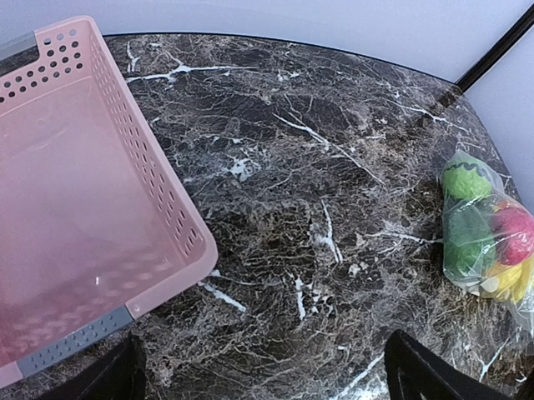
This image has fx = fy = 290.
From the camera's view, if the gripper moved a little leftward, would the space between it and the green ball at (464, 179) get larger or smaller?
larger
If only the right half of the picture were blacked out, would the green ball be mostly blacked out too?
yes
